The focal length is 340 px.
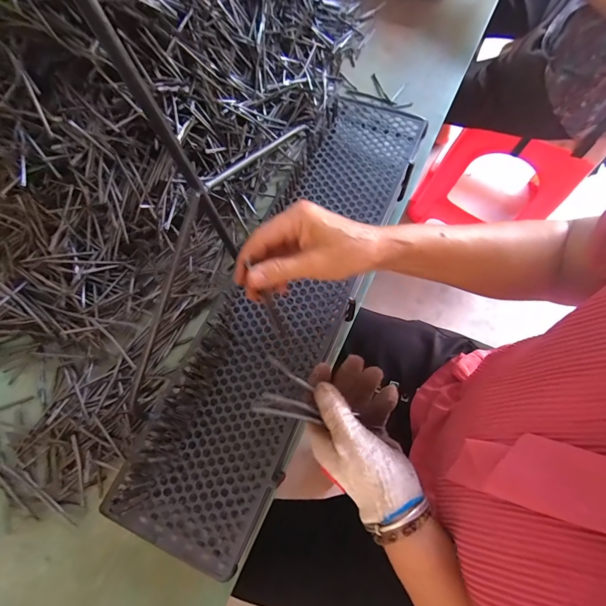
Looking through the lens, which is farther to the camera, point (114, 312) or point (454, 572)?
point (114, 312)

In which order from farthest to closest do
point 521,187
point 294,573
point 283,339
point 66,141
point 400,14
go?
point 521,187 > point 400,14 > point 294,573 > point 66,141 > point 283,339

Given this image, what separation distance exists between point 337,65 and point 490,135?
431 mm

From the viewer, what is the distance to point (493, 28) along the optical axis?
95.0 cm

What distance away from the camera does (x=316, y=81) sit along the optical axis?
0.611 meters

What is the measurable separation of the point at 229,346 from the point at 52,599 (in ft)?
1.122

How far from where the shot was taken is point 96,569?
387mm

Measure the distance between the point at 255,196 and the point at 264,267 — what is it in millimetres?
299

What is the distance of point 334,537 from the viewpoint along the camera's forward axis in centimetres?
53.7

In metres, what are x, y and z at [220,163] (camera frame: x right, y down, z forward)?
(-0.129, -0.218, 0.526)

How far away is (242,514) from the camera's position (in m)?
0.325

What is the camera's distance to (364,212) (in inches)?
21.33

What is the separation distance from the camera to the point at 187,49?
462 millimetres

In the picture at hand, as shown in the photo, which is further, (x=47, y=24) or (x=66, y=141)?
(x=66, y=141)

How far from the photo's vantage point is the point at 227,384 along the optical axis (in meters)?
0.367

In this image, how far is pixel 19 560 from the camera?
39.1cm

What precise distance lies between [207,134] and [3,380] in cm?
45.6

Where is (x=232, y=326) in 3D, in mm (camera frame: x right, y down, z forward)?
(-80, 27, 385)

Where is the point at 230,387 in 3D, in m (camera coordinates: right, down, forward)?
(-0.079, 0.092, 0.365)

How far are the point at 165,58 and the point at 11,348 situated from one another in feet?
1.511

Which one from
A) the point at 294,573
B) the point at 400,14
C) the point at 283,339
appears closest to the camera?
the point at 283,339

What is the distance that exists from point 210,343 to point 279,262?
5.83 inches

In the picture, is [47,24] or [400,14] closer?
[47,24]
